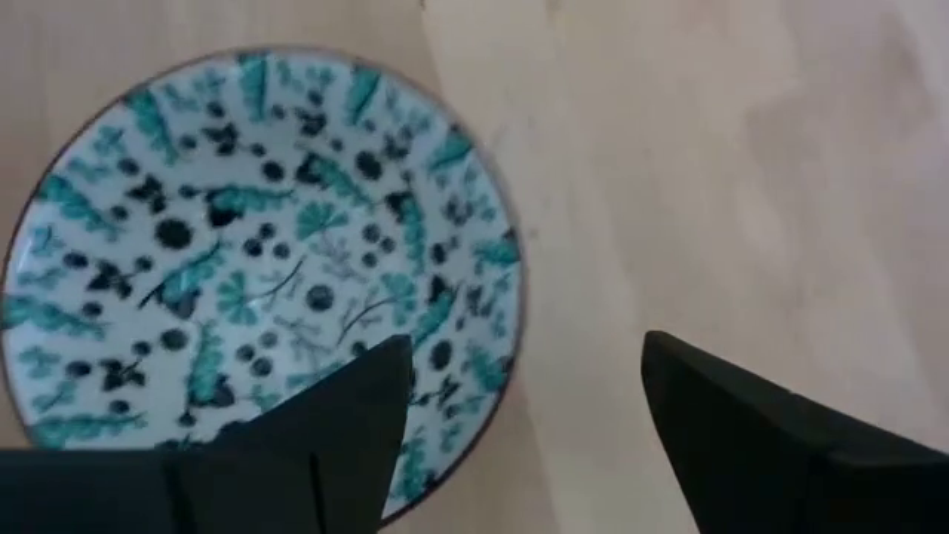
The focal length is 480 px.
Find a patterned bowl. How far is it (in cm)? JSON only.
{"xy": [264, 224], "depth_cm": 15.8}
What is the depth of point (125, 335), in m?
0.13
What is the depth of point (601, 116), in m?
0.18
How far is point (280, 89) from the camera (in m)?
0.13
